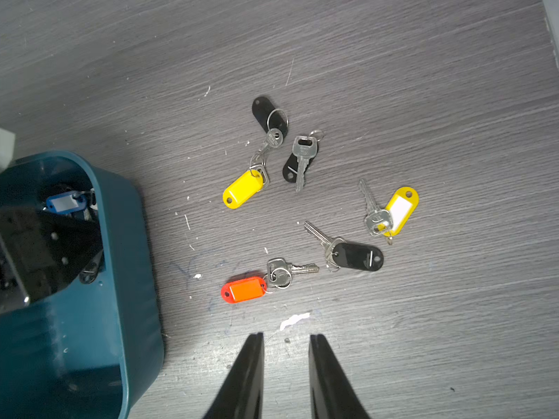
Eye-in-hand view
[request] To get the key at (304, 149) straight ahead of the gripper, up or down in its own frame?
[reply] In the end effector's frame, the vertical direction toward the key at (304, 149) is up.
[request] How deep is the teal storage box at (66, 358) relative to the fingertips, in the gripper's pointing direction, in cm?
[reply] I'd say 10.7 centimeters.
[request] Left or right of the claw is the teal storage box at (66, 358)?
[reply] The answer is left.
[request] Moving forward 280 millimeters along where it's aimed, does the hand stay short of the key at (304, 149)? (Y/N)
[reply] N
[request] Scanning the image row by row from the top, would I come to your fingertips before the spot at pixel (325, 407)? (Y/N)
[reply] Y.
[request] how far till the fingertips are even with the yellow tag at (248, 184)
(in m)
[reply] Around 0.167 meters forward.
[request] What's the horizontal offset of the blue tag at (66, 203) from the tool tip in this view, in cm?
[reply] 24.6 centimeters left to line up with the blue tag at (66, 203).
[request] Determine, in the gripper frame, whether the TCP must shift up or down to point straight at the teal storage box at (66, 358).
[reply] In the gripper's own frame, the vertical direction toward the teal storage box at (66, 358) is down.
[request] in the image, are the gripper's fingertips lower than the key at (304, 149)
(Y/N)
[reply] Y.
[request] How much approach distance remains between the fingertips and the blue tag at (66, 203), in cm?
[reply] About 16.4 centimeters, forward only.
